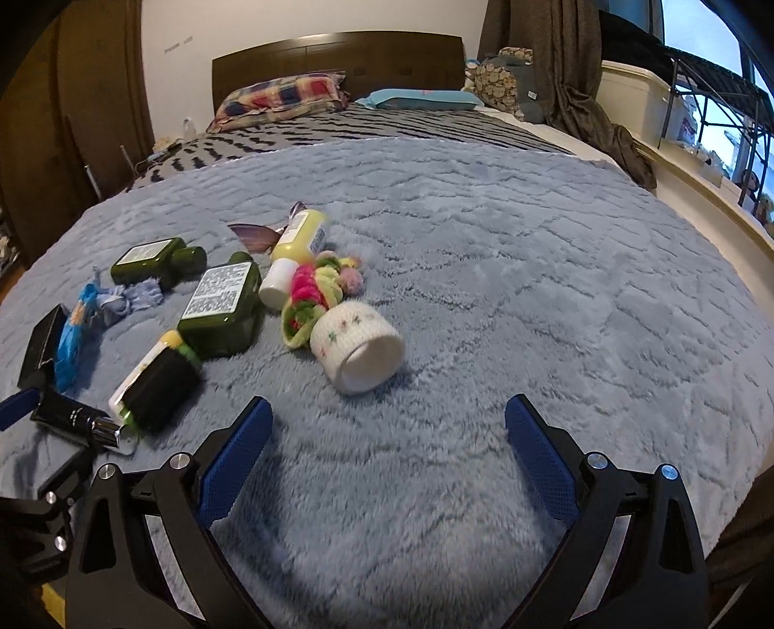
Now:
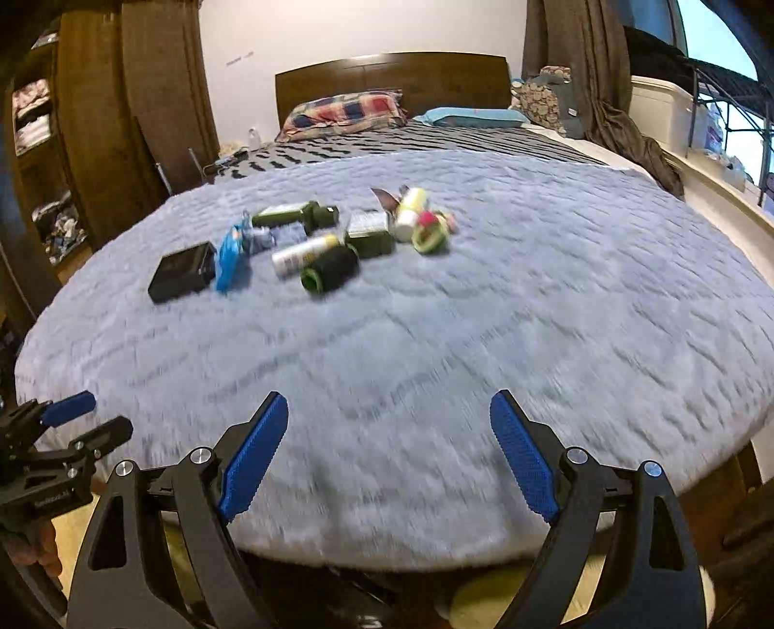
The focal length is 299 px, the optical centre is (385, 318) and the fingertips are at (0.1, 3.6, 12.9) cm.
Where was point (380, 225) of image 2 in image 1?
[228, 301]
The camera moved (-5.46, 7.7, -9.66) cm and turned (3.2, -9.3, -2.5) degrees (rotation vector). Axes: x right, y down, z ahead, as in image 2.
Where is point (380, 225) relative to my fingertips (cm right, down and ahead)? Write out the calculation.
Same point in image 1: (228, 301)
Lens distortion: too large to triangulate
Estimated depth: about 25.5 cm
Right of the camera: about -0.4 cm
Down from the camera: about -8.2 cm
From the fingertips = (right, down, depth) - fingertips = (-0.4, -8.2, 25.5) - (0.1, 3.6, 12.9) = (-0.5, -11.8, 12.6) cm
If I closed now, would that point be between the fingertips? no
